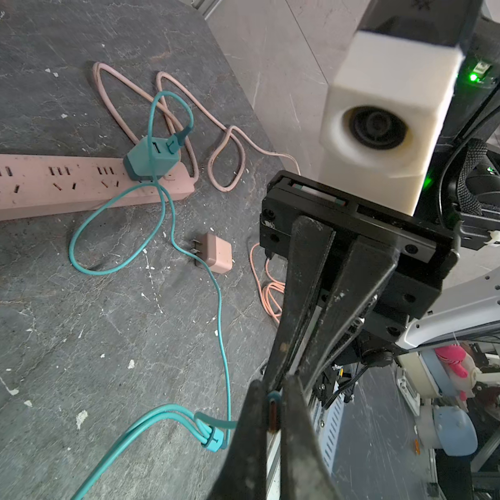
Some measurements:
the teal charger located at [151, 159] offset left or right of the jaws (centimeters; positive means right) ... -13
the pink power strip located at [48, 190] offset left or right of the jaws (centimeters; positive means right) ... -19
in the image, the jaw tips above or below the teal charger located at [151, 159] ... below
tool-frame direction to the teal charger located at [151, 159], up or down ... up
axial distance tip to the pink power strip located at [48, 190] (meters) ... 0.17
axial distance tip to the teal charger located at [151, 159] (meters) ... 0.23
